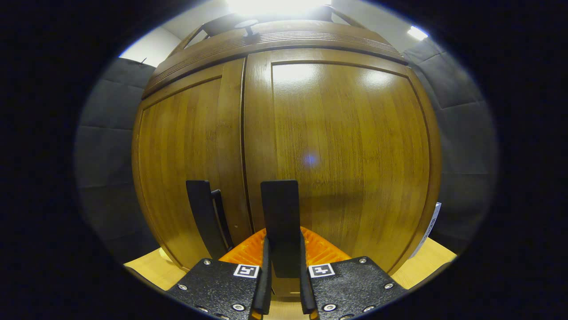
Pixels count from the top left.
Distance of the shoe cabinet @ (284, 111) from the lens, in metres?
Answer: 0.14 metres
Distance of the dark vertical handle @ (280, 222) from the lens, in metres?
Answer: 0.11 metres
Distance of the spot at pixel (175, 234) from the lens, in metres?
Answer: 0.16 metres
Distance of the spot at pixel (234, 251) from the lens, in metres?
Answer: 0.09 metres
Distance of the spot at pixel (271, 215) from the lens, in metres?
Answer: 0.11 metres
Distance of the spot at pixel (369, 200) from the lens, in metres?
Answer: 0.14 metres
